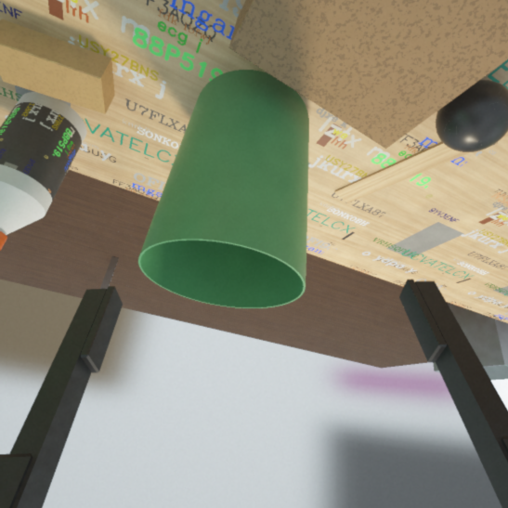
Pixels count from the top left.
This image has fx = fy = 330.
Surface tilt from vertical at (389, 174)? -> 89 degrees
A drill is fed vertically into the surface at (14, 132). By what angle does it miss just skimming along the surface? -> 0 degrees
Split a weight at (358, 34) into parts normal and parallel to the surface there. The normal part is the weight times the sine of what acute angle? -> 90 degrees
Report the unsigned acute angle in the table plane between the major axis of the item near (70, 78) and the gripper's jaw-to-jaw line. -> 17 degrees
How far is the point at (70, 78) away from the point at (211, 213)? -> 19 cm
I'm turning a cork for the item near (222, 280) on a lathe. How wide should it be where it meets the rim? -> 12 cm
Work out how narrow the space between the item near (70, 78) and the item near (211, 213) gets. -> 7 cm
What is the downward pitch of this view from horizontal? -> 27 degrees
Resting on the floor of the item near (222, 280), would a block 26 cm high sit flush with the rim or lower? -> nope
